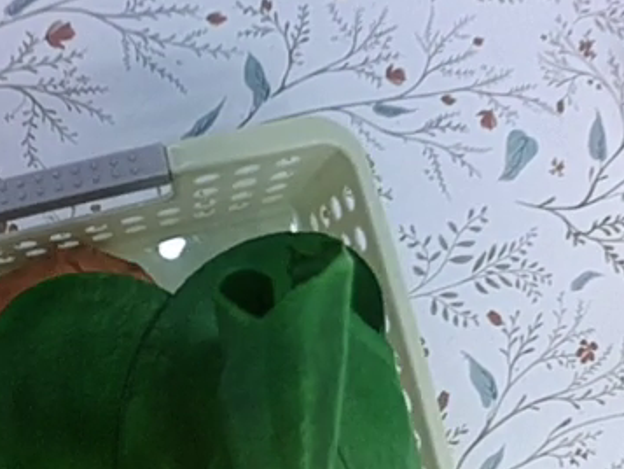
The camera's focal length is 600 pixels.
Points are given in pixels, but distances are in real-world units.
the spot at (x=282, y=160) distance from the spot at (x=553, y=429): 207 mm
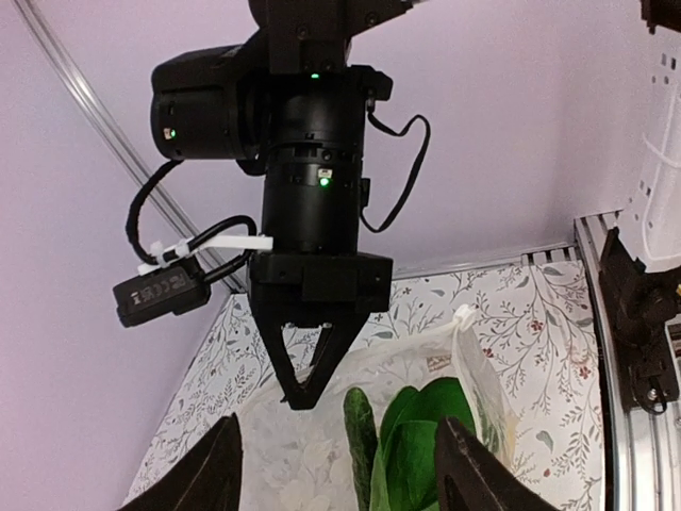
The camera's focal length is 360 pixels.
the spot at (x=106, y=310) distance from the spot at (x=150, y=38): 478 mm
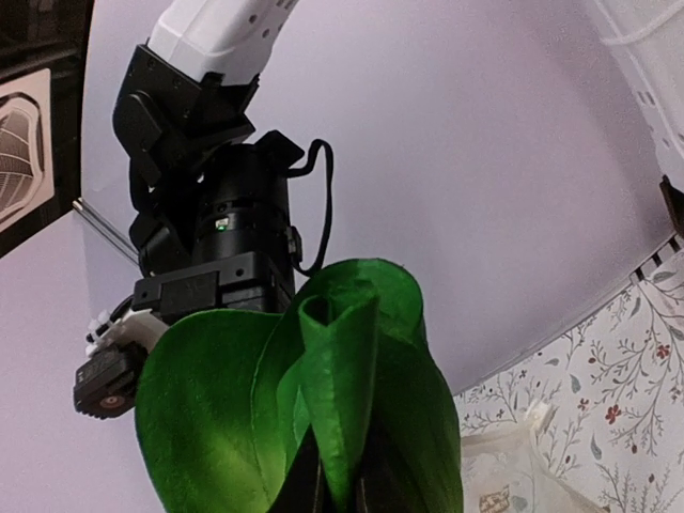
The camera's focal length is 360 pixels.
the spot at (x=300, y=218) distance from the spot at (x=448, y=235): 223 mm
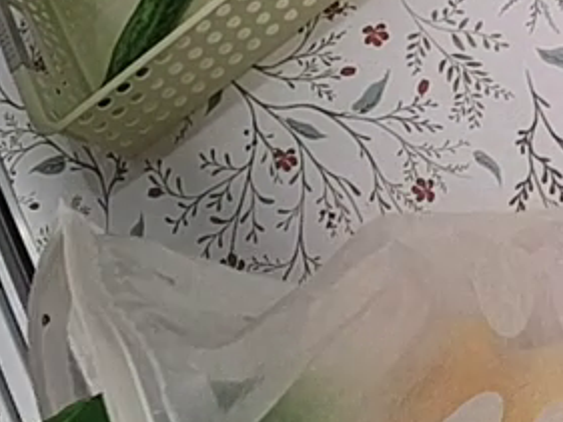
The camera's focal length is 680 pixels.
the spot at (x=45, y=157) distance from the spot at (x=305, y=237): 216 mm
